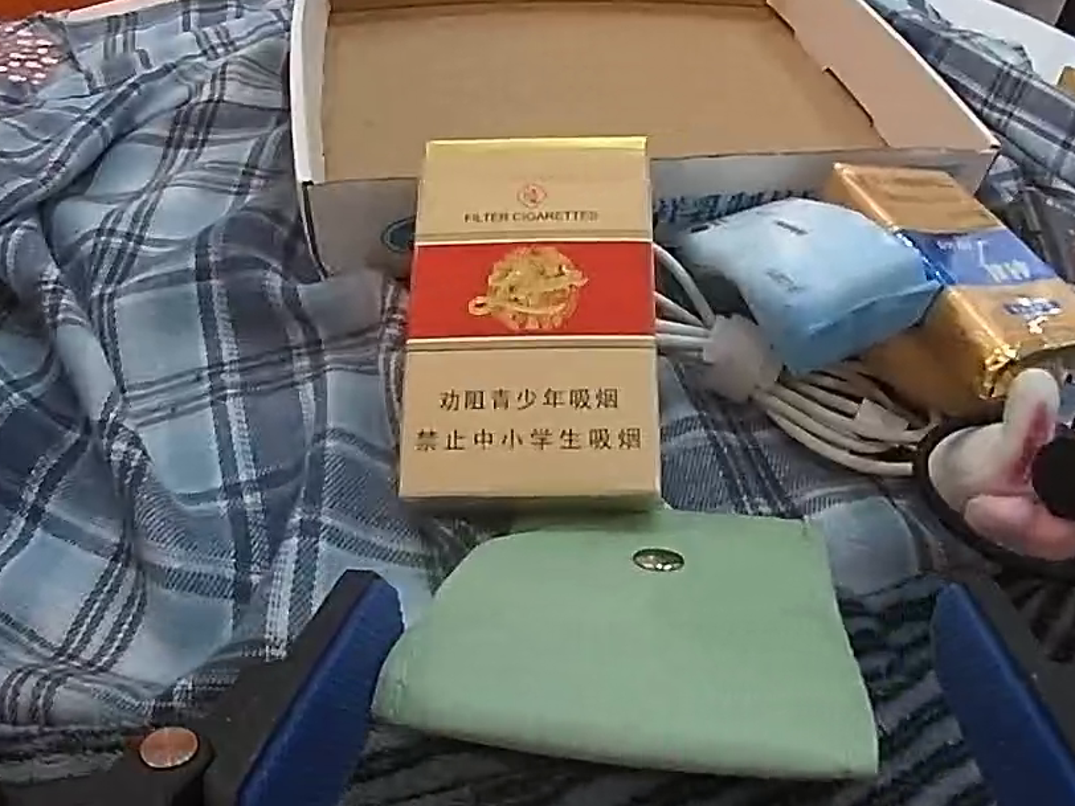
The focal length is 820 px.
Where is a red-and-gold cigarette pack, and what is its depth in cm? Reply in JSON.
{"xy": [527, 397], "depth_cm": 16.8}
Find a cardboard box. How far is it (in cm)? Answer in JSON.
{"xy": [726, 52], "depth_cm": 35.9}
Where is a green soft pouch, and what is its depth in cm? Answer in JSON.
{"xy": [659, 637], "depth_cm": 12.6}
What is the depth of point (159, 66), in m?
0.293
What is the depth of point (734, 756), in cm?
10.1
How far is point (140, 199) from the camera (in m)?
0.232
